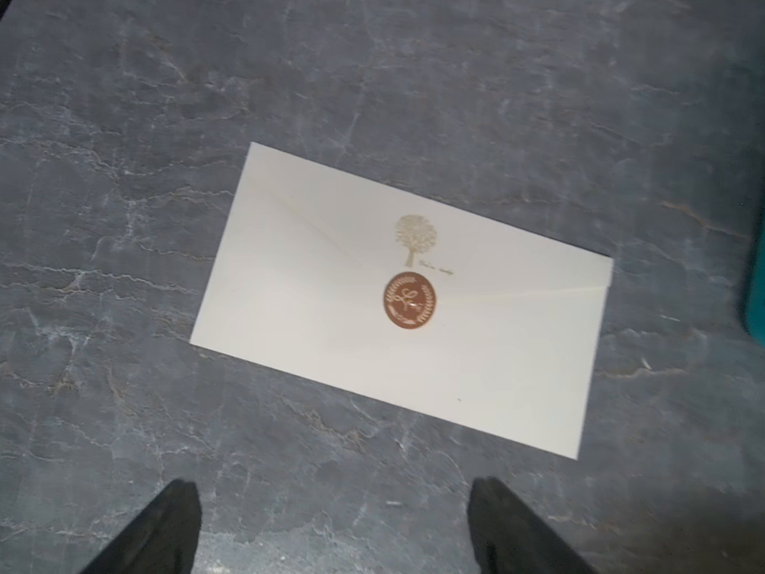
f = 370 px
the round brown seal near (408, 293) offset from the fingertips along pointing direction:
12.2 centimeters
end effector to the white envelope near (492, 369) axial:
10.3 centimeters
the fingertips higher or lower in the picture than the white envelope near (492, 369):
lower
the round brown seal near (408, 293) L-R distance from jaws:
right by 4.3 centimeters
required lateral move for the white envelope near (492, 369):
right
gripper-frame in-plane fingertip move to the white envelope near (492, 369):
right by 9.0 centimeters / down by 4.6 centimeters
